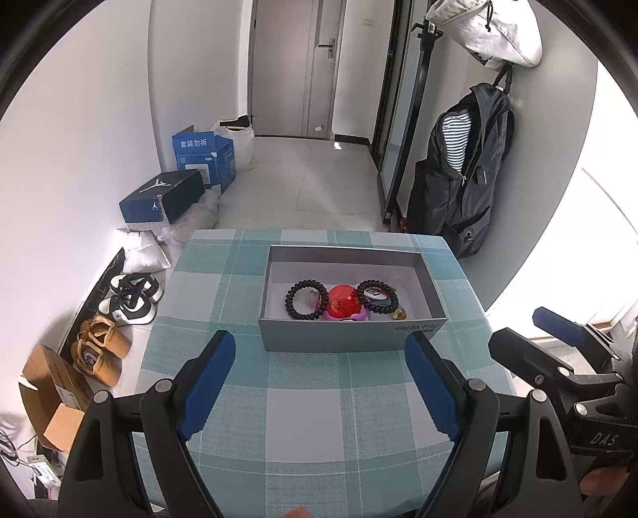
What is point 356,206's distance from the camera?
129.2 centimetres

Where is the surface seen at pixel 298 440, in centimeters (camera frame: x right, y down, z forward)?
(-1.8, 15.2, 18.2)

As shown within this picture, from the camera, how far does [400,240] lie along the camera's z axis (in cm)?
39.0

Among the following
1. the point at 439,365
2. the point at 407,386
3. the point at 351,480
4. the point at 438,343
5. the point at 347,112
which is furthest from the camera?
the point at 347,112

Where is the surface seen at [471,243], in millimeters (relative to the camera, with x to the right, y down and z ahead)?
(361, -66, 497)

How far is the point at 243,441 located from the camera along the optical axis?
0.572 ft

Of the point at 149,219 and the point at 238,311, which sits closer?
the point at 238,311

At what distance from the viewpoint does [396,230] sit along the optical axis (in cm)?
102.7

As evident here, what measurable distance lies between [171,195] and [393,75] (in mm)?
1736

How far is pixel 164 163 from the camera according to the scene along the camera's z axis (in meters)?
1.034

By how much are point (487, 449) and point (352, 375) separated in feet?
0.660

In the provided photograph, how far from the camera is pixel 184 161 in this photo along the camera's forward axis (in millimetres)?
1112

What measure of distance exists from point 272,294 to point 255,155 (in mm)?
1787

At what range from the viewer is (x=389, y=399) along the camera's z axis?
21.5cm

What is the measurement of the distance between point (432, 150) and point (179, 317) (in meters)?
0.496

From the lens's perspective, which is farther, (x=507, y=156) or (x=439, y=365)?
(x=507, y=156)

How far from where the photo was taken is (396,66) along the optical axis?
1255 mm

